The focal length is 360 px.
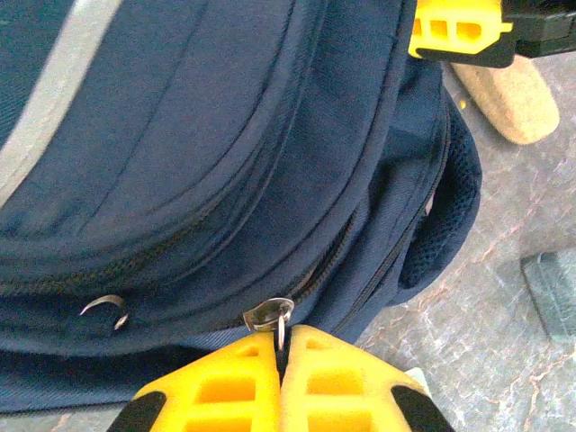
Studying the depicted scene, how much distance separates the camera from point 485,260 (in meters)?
0.273

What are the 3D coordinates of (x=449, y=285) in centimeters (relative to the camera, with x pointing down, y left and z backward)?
(5.0, -12.0, -25.6)

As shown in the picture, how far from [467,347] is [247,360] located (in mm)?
224

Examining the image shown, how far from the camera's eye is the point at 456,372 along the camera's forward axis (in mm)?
234

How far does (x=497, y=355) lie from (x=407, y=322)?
0.074 meters

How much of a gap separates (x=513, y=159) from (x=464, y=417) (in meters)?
0.226

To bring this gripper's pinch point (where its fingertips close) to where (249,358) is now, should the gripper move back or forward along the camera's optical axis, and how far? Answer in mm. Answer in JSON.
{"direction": "back", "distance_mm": 20}

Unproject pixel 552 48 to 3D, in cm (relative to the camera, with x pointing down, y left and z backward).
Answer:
(-6.0, -9.5, -12.5)

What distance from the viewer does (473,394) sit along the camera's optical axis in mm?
232

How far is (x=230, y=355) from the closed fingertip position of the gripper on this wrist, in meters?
0.023

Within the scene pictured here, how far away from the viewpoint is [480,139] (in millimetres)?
319

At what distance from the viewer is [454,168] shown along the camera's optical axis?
18.6 centimetres

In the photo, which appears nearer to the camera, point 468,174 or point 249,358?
point 249,358

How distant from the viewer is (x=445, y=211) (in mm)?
178

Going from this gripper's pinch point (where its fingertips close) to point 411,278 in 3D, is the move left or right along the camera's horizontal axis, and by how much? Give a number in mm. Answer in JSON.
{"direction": "right", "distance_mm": 58}

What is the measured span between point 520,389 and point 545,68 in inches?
13.50

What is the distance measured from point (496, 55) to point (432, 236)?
3.22 inches

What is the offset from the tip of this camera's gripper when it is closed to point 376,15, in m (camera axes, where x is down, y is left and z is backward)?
(-0.099, -0.028, -0.018)

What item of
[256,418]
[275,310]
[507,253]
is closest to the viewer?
[256,418]

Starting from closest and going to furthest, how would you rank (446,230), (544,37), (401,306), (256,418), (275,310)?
(256,418)
(275,310)
(544,37)
(446,230)
(401,306)

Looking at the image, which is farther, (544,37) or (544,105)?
(544,105)

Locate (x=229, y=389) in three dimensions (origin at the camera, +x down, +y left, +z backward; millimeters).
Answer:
(36, 11, -73)

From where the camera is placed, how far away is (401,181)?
147mm

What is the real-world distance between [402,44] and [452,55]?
0.051m

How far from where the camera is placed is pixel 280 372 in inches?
2.72

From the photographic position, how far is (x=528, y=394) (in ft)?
0.797

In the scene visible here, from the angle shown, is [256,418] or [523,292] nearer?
[256,418]
